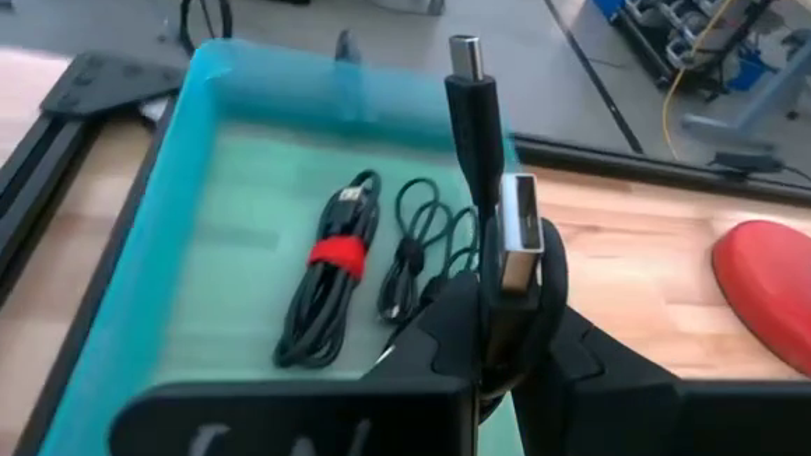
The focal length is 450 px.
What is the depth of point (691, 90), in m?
2.943
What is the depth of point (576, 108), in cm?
236.9
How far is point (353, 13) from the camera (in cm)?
228.3
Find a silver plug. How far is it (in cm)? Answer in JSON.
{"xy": [520, 232], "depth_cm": 6.8}
